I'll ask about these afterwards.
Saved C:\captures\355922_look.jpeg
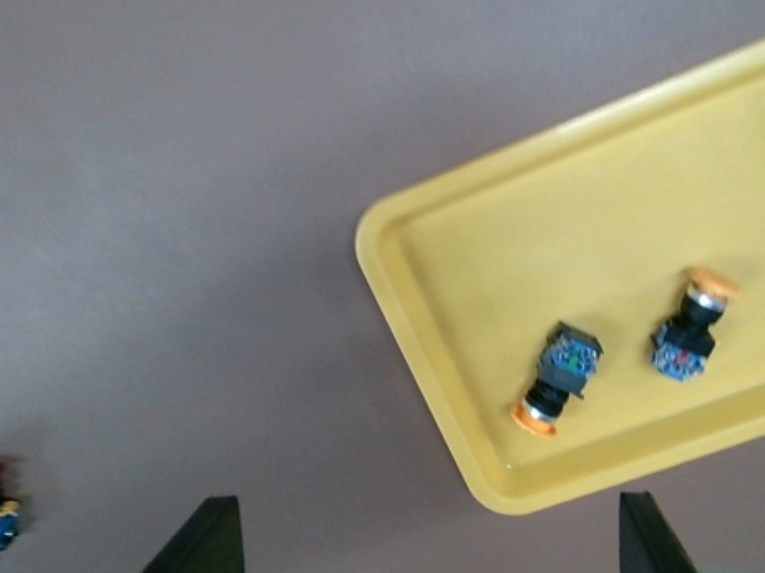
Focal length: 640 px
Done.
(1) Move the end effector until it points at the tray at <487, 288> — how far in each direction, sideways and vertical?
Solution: The horizontal and vertical correction to target the tray at <487, 288> is 0.024 metres right and 0.012 metres up.
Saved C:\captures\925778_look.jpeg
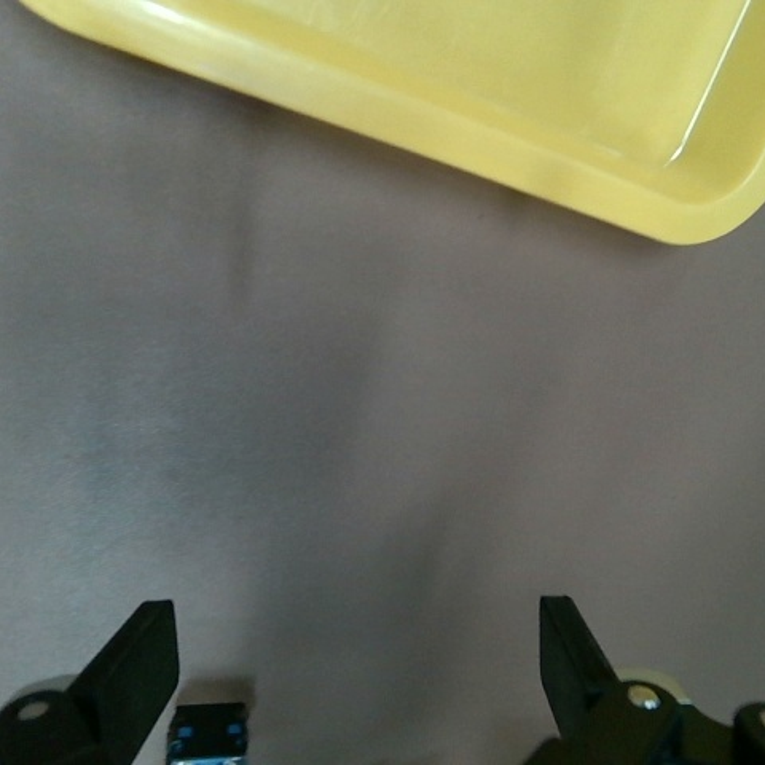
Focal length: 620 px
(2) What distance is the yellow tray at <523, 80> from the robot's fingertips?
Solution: The yellow tray at <523, 80> is located 0.179 metres from the end effector's fingertips.
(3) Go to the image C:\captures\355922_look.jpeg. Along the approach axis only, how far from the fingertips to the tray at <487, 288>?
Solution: Ignoring sideways offset, the tray at <487, 288> is ahead of the fingertips along the gripper's axis by 0.311 metres.
